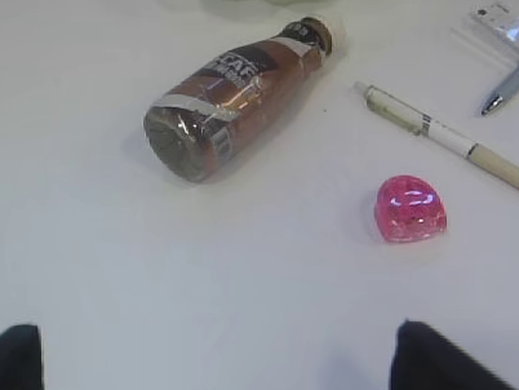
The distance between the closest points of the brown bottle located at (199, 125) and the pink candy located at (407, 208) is 82 mm.
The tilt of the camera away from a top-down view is 36°.
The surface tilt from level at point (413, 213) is 10°.
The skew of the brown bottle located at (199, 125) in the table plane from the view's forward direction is 50°.
